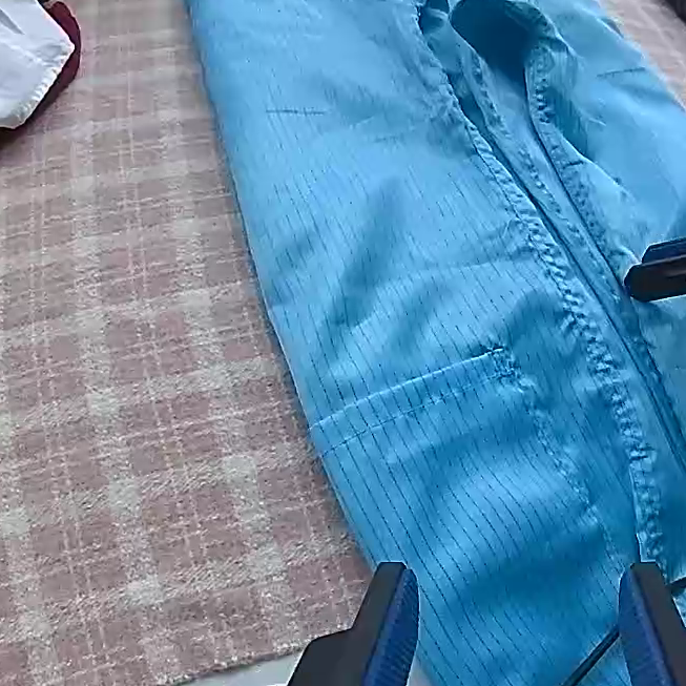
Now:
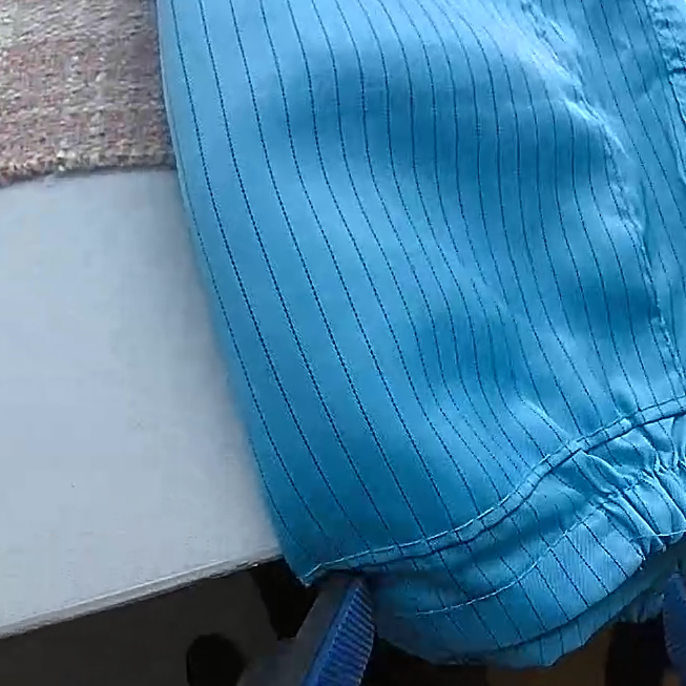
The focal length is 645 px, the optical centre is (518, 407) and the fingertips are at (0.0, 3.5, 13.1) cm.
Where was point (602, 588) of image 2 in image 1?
out of view
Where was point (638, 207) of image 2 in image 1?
[629, 561]
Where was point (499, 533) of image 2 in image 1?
out of view
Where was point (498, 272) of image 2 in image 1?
[562, 630]
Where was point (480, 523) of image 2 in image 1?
out of view
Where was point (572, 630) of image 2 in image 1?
out of view
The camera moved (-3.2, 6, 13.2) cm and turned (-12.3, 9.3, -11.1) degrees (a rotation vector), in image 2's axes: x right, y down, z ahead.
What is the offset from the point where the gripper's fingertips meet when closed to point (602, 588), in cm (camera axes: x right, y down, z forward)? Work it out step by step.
Same point in image 1: out of view, so can't triangulate
Estimated depth ≈ 12.5 cm
Right of the camera = (x − centre x) × depth / focal length = (602 − 518) × 12.5 / 645 = 1.6 cm
Down from the camera = (y − centre y) × depth / focal length = (588 − 407) × 12.5 / 645 = 3.5 cm
Offset = (right, down, depth) − fingertips = (1.6, 3.5, 12.5) − (0.0, 3.5, 13.1) = (1.6, 0.0, -0.6) cm
Would closing now pinch that exact spot? yes
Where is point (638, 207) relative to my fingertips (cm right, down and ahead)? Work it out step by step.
Same point in image 1: (629, 561)
Lens distortion: too large to triangulate
Estimated depth ≈ 14.6 cm
Right of the camera ≈ 2.8 cm
Down from the camera ≈ -4.8 cm
Offset = (right, down, depth) − fingertips = (2.8, -4.8, 14.6) − (0.0, 3.5, 13.1) = (2.8, -8.3, 1.5) cm
Would closing now pinch that exact spot? no
